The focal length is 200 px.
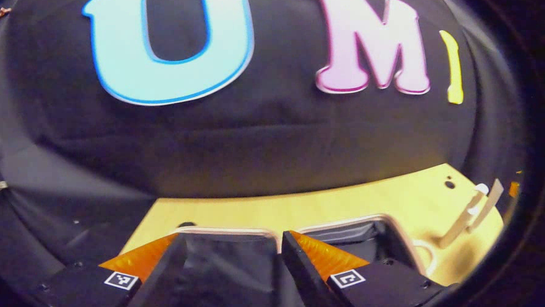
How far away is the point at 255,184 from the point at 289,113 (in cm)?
21.8

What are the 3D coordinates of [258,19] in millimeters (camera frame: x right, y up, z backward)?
(-10, 252, -256)

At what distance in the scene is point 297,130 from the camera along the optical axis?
1.295 feet

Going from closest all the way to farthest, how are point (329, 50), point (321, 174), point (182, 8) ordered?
point (182, 8)
point (329, 50)
point (321, 174)

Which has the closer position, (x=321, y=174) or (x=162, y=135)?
(x=162, y=135)

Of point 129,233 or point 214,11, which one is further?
point 129,233

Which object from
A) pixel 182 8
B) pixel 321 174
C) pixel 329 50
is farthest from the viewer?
pixel 321 174

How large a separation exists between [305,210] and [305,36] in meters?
0.43

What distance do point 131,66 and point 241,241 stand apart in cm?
41.0

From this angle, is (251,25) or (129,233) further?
(129,233)

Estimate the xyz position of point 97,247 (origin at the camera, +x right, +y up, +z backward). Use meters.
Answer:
(-0.429, -0.292, -0.294)

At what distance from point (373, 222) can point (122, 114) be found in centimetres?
55.8

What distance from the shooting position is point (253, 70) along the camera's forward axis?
30.6 cm

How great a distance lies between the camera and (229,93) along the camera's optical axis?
31.9cm

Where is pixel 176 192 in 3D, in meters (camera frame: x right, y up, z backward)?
(-0.249, -0.122, -0.460)

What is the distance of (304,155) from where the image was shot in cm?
43.8

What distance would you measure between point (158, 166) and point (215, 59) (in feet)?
0.97

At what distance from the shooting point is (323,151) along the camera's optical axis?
44.1 cm

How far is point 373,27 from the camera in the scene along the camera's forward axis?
11.22 inches

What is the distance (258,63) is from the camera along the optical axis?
0.30 m

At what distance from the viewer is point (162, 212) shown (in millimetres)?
436

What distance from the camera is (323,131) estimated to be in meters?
0.41

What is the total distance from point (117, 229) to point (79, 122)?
1.114ft
